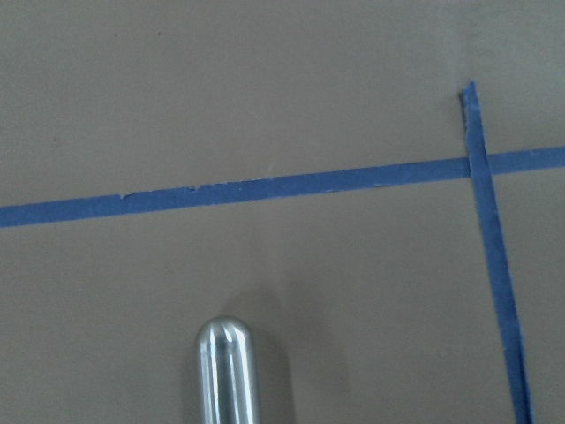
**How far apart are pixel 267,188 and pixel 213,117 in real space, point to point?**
1.7 in

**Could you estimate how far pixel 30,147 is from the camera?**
7.6 in

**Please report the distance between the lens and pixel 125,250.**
7.4 in

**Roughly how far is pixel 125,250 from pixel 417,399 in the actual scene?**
5.8 in

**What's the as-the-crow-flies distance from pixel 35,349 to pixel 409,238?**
6.9 in

